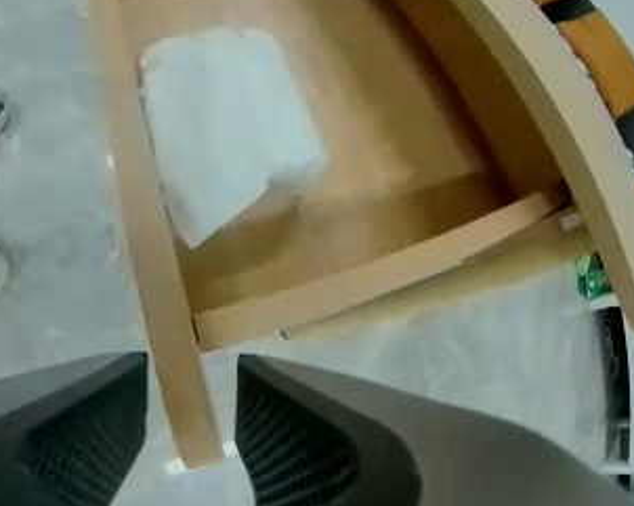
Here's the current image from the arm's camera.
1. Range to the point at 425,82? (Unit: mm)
About 273 millimeters.
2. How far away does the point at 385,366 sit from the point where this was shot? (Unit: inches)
The point at 385,366 sits about 25.0 inches away.
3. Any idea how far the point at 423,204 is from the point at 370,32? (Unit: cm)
Around 16.6 centimeters.
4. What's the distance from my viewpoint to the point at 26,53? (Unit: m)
Looks like 0.339 meters.
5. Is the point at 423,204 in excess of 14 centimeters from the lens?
yes
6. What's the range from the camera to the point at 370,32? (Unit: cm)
Roughly 26.6 centimeters.
